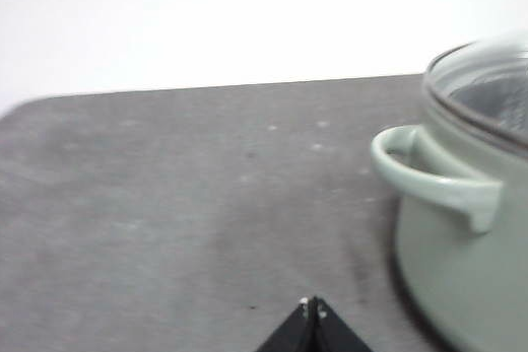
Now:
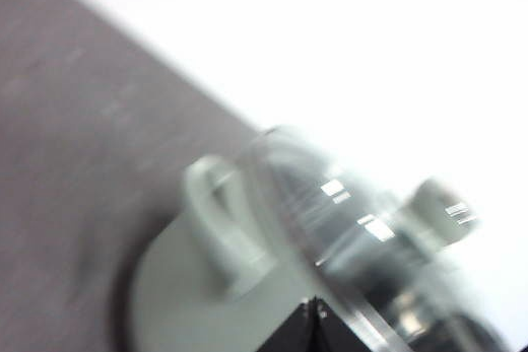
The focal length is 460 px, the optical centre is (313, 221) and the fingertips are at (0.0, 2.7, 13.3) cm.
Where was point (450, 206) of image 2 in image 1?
out of view
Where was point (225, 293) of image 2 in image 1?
[473, 234]
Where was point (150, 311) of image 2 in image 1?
[424, 283]
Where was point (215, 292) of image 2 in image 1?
[466, 237]
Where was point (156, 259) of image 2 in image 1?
[406, 239]
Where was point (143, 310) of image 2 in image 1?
[418, 284]
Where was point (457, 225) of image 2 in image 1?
out of view
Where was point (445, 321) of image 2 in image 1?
out of view
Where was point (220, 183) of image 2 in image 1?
[409, 144]
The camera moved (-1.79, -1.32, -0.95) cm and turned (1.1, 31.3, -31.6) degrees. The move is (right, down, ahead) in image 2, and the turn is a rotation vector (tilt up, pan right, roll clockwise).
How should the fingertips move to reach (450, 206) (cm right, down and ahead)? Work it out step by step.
Same point in image 1: out of view, so can't triangulate
Depth ≈ 27.8 cm
Right of the camera = (x − centre x) × depth / focal length = (450 − 313) × 27.8 / 460 = 8.3 cm
Down from the camera = (y − centre y) × depth / focal length = (206 − 221) × 27.8 / 460 = -0.9 cm
From the fingertips = (right, down, depth) − fingertips = (8.3, -0.9, 27.8) − (0.0, 2.7, 13.3) = (8.3, -3.6, 14.5) cm
Between the fingers? no
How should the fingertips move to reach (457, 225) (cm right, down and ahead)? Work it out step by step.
Same point in image 1: out of view, so can't triangulate
Depth ≈ 27.9 cm
Right of the camera = (x − centre x) × depth / focal length = (457 − 313) × 27.9 / 460 = 8.7 cm
Down from the camera = (y − centre y) × depth / focal length = (225 − 221) × 27.9 / 460 = 0.2 cm
From the fingertips = (right, down, depth) − fingertips = (8.7, 0.2, 27.9) − (0.0, 2.7, 13.3) = (8.7, -2.5, 14.6) cm
Between the fingers? no
